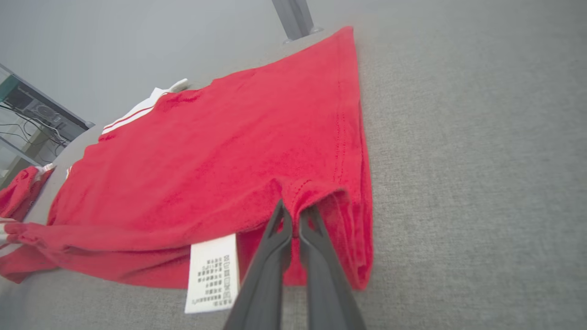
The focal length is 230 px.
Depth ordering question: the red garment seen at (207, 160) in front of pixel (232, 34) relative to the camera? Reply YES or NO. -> YES.
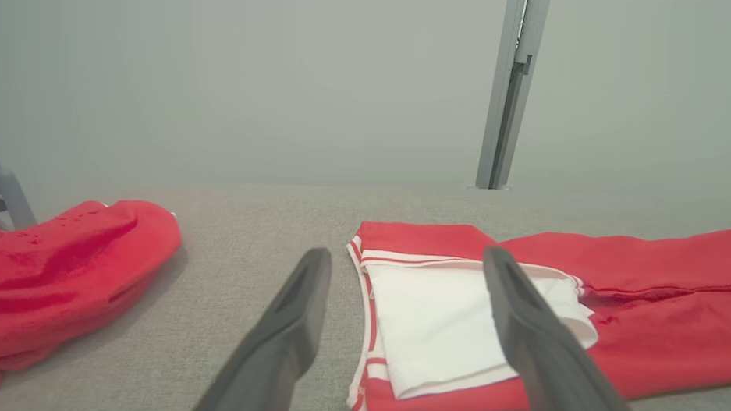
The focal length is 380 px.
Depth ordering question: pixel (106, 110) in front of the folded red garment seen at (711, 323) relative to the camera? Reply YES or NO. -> NO.
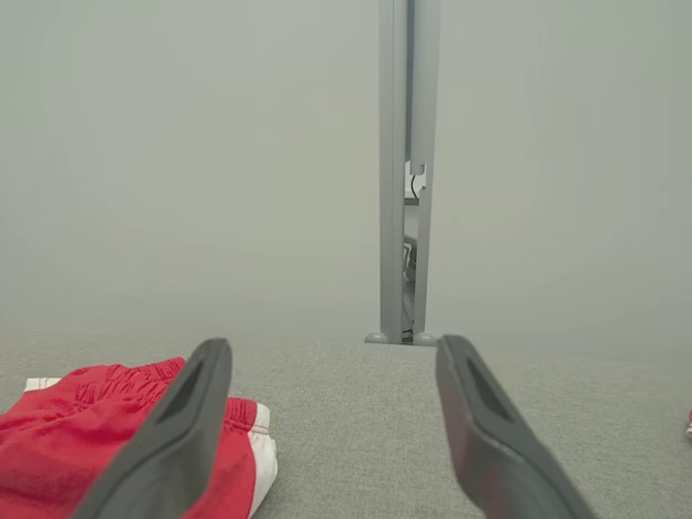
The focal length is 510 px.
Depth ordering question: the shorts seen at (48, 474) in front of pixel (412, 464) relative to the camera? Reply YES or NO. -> YES.
